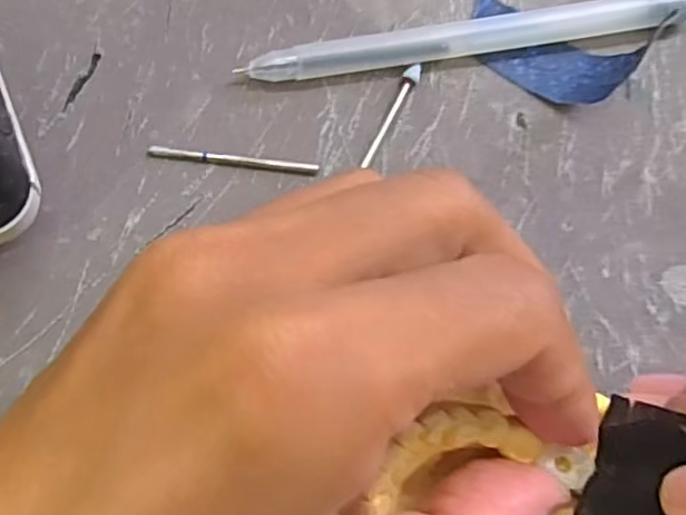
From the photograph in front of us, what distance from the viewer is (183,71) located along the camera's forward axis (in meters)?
0.17

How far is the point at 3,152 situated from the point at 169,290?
0.05m

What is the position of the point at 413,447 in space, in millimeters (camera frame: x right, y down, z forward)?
(11, 33, 130)

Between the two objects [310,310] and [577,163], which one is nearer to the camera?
[310,310]

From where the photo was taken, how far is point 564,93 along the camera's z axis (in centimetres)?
18.6

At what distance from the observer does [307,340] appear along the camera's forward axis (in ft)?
0.28

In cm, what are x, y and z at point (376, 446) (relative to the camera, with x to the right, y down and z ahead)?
(0.3, 2.4, 9.2)

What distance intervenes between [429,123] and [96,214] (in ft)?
0.30

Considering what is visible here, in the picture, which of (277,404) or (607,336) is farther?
(607,336)

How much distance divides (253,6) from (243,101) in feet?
0.10

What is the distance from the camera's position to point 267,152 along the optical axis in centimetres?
17.0

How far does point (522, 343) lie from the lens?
0.11 meters

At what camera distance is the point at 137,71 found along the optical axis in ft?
0.55

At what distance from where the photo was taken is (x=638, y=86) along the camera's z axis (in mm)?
195

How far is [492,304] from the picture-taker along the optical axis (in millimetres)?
104

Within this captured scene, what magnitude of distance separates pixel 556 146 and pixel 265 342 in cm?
12.6

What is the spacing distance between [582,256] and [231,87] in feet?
0.33

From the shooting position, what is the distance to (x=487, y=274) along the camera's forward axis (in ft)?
0.35

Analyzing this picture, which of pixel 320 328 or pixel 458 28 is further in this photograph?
pixel 458 28

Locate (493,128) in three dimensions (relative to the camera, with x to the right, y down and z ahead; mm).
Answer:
(39, -35, 183)
